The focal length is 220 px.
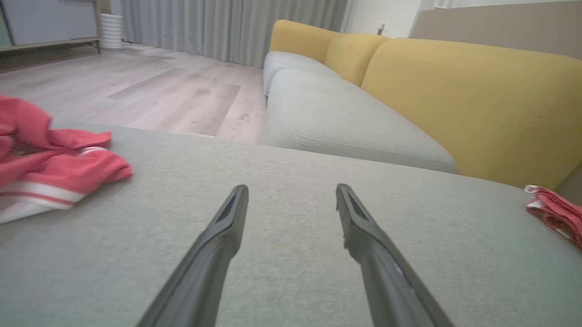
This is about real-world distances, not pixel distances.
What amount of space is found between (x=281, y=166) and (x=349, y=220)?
0.243 meters

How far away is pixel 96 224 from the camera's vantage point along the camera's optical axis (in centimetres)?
18.1

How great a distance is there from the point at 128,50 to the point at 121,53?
0.253 metres

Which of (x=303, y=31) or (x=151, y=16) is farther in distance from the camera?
(x=151, y=16)

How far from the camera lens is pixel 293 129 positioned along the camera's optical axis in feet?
1.951

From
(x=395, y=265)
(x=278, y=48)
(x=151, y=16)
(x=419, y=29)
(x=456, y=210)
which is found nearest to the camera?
(x=395, y=265)

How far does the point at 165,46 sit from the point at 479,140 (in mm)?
3838

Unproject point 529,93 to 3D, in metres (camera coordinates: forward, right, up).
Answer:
(0.554, 0.627, 0.213)

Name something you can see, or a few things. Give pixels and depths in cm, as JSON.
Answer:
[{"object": "wooden floor", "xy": [136, 91], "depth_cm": 150.3}, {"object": "crumpled garment", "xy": [50, 167], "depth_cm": 18.1}]

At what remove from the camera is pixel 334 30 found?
3200mm

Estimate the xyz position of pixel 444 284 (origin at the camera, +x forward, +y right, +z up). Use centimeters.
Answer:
(19.8, 13.9, -10.2)

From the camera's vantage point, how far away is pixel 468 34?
111.1 cm

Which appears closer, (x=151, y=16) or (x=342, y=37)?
(x=342, y=37)

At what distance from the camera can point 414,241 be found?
23.7 cm

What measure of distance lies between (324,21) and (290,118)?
324.4cm

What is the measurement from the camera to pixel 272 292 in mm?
164

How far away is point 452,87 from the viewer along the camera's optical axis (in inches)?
30.96

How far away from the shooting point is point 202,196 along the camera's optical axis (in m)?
0.233
